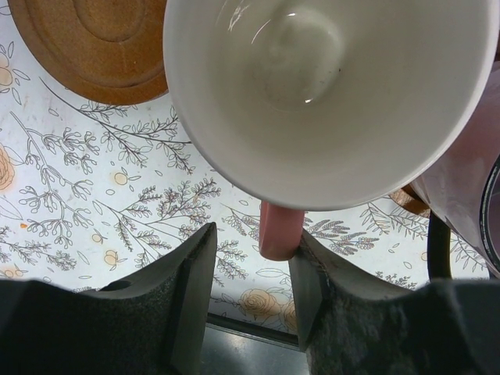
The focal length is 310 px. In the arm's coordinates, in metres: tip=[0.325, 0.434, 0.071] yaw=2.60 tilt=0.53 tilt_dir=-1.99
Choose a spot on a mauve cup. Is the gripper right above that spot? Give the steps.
Mauve cup: pixel (469, 156)
Where the gripper would land: (258, 188)
Offset right in the picture: about 0.083 m
Offset up in the picture: about 0.043 m
Picture right, in the arm's axes = (cos(yaw), sin(yaw)) = (cos(2.60), sin(2.60)) = (-0.857, 0.516)
Picture up, in the arm's axes = (-sin(yaw), cos(yaw)) = (-0.516, -0.857)
Move = offset right * picture right + offset up * picture up = 0.083 * (-0.857, 0.516) + 0.043 * (-0.516, -0.857) = (-0.093, 0.006) m
Goal = tip + move = (0.325, 0.434) + (-0.093, 0.006) = (0.232, 0.440) m
Distance to move = sqrt((-0.093)^2 + 0.006^2) = 0.093 m
Lined up (within 0.02 m)? 0.093 >= 0.02, so no
